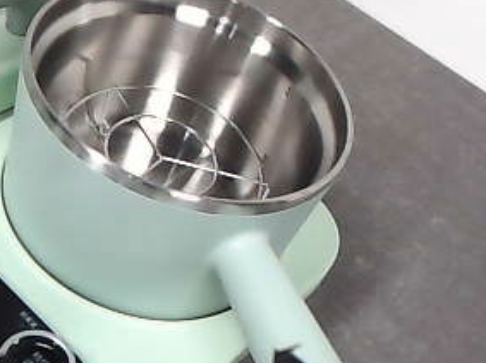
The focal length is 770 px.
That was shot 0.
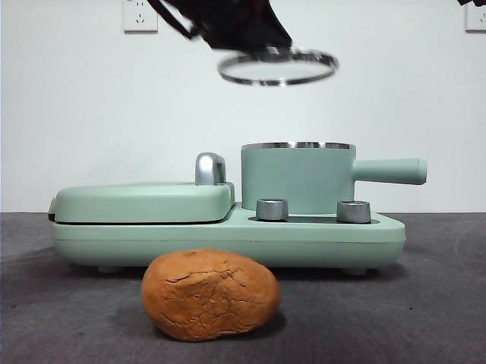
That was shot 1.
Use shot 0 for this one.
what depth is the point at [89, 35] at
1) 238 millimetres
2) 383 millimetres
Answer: 2
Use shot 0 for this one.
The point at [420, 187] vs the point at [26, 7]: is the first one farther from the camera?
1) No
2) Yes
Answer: 2
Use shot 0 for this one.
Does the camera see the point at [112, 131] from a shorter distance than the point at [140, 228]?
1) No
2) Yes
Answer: 1
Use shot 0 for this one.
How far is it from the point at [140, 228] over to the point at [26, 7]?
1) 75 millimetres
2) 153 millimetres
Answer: 2
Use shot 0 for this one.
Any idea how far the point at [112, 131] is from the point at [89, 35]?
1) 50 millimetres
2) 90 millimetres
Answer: 1
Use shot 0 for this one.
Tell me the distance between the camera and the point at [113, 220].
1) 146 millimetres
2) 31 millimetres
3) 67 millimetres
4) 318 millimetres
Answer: 4
